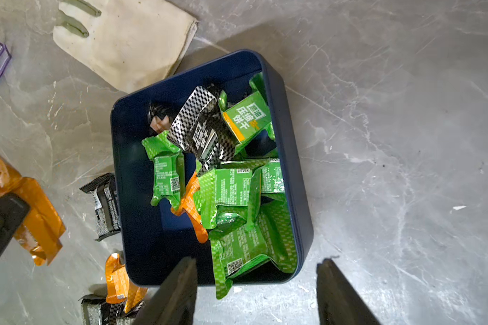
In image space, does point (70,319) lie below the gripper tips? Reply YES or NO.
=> YES.
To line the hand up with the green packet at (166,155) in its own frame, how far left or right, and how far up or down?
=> Left by 10.4 cm; down by 6.1 cm.
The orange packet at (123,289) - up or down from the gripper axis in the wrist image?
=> Down.
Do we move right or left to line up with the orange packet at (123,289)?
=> Left.
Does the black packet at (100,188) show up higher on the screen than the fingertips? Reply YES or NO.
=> YES.
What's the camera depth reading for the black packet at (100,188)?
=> 32.6 cm.
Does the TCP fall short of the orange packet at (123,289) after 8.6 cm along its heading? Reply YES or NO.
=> YES.
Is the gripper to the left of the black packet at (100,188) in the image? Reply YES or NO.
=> NO.
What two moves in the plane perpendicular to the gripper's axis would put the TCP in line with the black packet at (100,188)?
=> Left by 20.8 cm; down by 11.8 cm.
